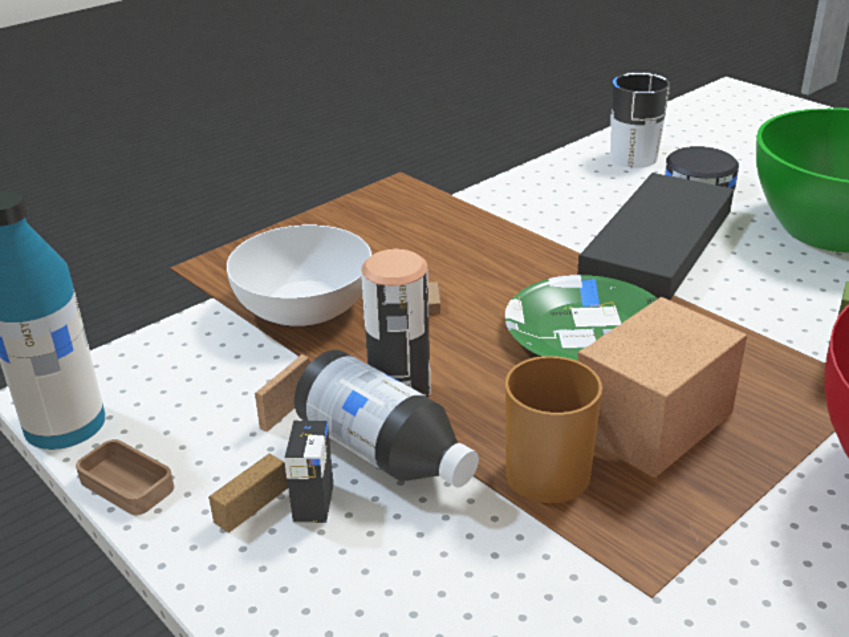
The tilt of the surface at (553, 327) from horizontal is 0°.
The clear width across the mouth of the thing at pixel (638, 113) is 0.063 meters.
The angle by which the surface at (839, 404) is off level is 85°.
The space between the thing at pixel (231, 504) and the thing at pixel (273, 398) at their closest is 0.058 meters.
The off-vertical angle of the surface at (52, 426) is 0°.
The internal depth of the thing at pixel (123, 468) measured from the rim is 0.014 meters.
